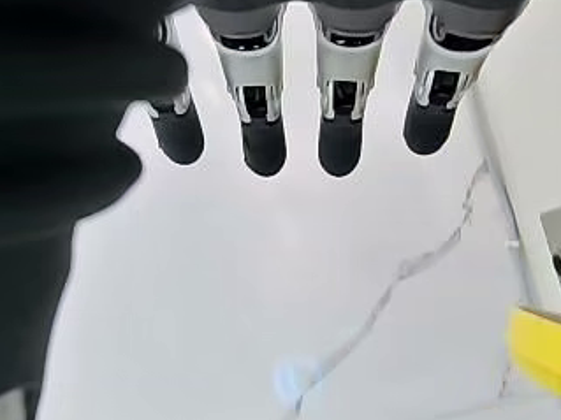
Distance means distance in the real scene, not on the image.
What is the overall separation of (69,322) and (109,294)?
0.193ft

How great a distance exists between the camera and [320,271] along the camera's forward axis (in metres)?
0.598

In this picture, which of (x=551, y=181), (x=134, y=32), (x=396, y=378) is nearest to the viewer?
(x=134, y=32)

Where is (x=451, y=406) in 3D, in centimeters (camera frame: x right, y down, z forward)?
(17.8, 20.5, 55.8)

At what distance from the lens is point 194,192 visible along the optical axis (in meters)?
0.633

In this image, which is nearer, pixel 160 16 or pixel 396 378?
pixel 160 16

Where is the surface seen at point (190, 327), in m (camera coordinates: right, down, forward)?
(-0.100, 0.134, 0.617)

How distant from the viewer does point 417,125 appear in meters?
0.180

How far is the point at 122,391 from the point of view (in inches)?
24.58

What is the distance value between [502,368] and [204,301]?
1.065 feet

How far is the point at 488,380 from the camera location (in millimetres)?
554

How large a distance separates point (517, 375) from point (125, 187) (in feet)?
1.880

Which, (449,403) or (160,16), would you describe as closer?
(160,16)

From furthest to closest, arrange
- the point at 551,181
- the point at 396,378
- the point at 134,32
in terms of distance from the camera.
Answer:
1. the point at 396,378
2. the point at 551,181
3. the point at 134,32

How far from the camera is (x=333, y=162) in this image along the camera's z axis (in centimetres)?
19.6

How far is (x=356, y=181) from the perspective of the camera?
1.970ft

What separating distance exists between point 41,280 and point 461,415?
0.576 meters

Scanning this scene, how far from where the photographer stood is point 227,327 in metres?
0.610

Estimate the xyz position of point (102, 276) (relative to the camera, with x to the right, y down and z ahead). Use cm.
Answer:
(-20.5, 7.9, 64.3)

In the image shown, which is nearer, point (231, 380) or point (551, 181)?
point (551, 181)

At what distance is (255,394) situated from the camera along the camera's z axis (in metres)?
0.597

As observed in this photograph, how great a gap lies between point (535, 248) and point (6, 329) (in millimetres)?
572

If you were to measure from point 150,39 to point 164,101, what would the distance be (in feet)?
0.047
